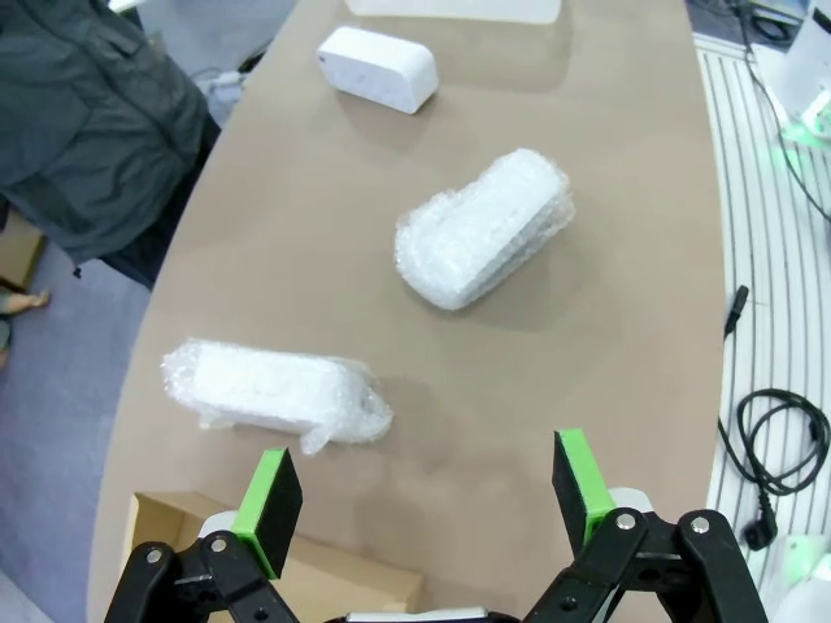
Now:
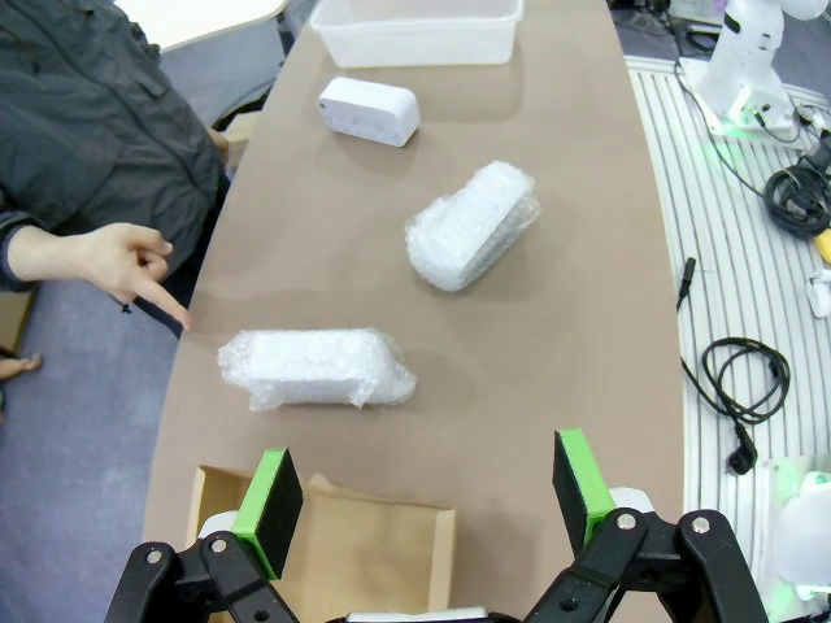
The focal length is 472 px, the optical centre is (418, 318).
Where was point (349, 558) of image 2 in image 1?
[296, 604]
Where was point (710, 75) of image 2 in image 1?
[786, 69]
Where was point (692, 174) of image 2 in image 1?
[756, 182]
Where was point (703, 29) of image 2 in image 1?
[769, 15]
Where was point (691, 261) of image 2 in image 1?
[743, 290]
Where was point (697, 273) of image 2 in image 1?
[748, 304]
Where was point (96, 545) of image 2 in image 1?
[88, 491]
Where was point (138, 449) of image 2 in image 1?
hidden
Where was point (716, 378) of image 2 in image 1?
[748, 435]
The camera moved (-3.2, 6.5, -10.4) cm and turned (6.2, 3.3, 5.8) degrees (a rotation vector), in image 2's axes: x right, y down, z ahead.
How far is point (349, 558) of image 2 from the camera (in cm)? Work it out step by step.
In image 1: (296, 604)
Lens distortion: too large to triangulate
Depth ≈ 42.8 cm
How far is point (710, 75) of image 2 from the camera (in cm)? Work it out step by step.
In image 1: (786, 69)
Lens distortion: too large to triangulate
Depth ≈ 70.8 cm
